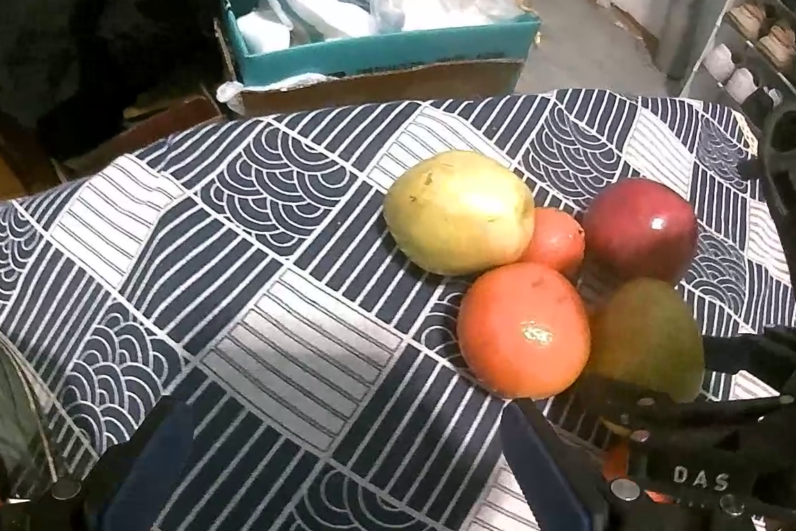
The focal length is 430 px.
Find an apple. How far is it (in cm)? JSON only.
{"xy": [459, 211], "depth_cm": 18.0}
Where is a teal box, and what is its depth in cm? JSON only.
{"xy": [383, 48], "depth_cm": 37.7}
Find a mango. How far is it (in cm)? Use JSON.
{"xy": [650, 329], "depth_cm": 15.8}
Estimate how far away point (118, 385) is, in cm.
18.3
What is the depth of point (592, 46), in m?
1.043
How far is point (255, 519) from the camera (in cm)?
15.9
